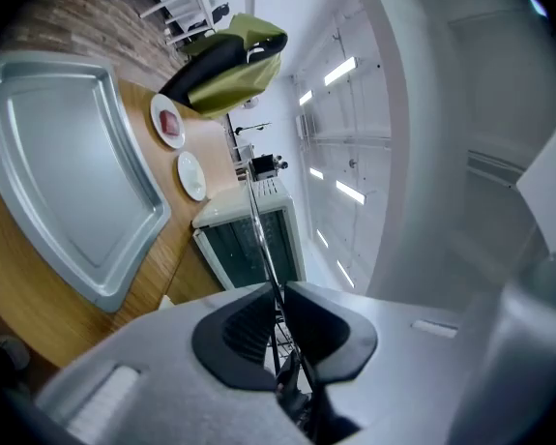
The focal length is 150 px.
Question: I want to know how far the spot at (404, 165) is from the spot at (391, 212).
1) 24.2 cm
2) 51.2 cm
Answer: 2

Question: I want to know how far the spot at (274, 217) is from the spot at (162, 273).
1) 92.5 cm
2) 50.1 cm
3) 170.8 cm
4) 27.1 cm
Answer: 4

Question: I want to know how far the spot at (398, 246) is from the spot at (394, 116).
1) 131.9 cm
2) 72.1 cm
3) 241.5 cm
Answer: 1

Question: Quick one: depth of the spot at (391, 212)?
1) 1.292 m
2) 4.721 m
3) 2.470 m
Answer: 1

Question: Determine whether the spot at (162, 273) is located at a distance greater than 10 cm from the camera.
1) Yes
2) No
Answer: 1

